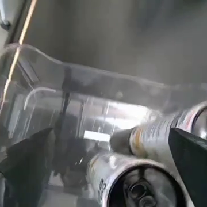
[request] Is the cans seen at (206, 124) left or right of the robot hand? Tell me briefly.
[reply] In this image, the cans seen at (206, 124) sits on the gripper's right.
